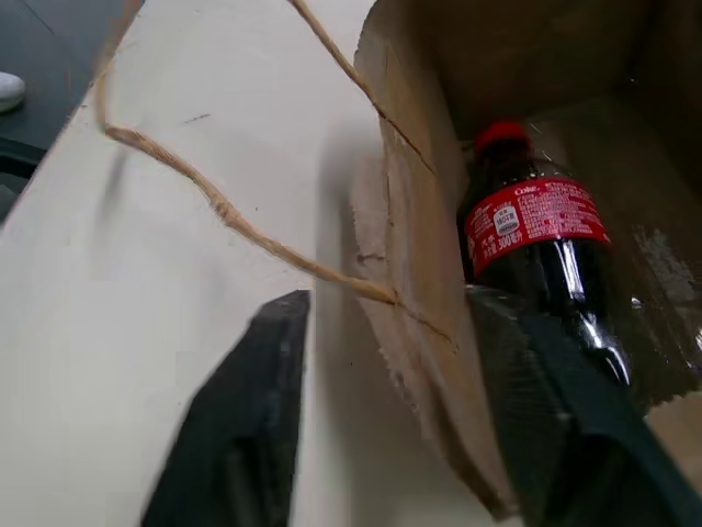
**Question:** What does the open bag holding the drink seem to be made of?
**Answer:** Brown paper

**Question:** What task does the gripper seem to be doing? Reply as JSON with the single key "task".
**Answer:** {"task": "gripping the side of a bag"}

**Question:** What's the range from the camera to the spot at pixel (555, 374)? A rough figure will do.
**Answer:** 7 centimetres

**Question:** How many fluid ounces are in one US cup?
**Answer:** 8 fluid ounces

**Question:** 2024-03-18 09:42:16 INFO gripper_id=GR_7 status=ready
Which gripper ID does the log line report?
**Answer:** GR_7

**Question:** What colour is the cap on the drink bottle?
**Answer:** Red

